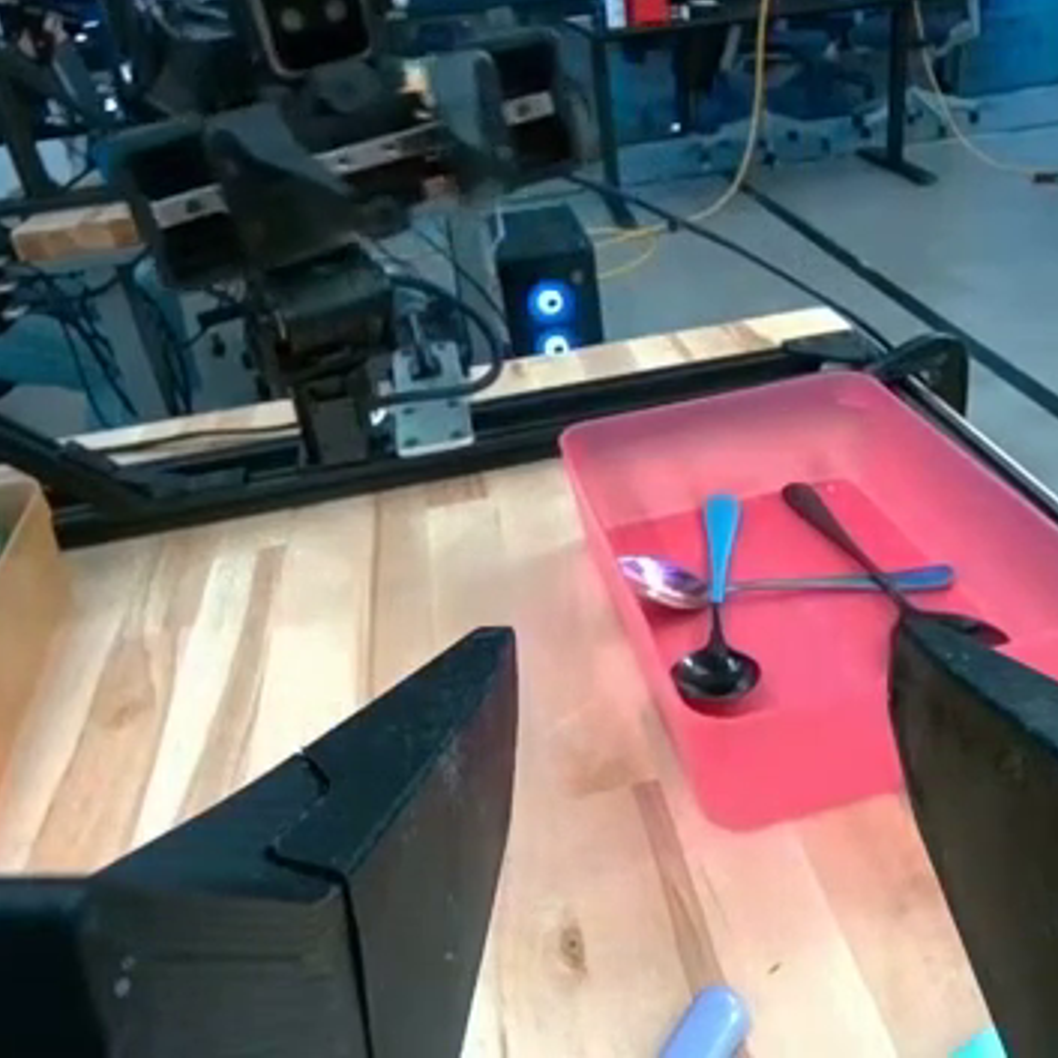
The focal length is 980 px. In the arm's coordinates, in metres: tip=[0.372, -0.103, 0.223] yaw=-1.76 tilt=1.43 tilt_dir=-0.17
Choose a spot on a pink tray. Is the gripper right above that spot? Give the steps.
Pink tray: pixel (996, 591)
Spot straight below the gripper: below the picture
Offset right in the picture ≈ 0.136 m
Offset up in the picture ≈ 0.320 m
Picture right, in the arm's axes = (cos(yaw), sin(yaw)) = (cos(-1.76), sin(-1.76)) = (-0.188, -0.982)
Picture up, in the arm's axes = (-sin(yaw), cos(yaw)) = (0.982, -0.188)
Move = offset right × picture right + offset up × picture up = 0.136 × (-0.188, -0.982) + 0.320 × (0.982, -0.188) = (0.289, -0.194) m
Goal = tip + move = (0.372, -0.103) + (0.289, -0.194) = (0.661, -0.297) m
Length of the move = √(0.289² + (-0.194)²) = 0.348 m
Lined up (within 0.02 m)? 0.348 ≥ 0.02, so no
